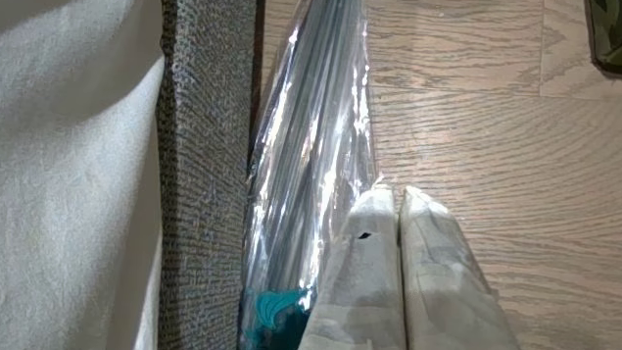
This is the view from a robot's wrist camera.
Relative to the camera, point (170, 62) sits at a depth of 300 mm.
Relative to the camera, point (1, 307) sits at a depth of 156 mm.
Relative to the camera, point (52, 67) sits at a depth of 188 mm.
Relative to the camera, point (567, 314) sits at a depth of 580 mm.
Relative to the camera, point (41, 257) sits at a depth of 176 mm.
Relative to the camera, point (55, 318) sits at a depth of 179 mm.
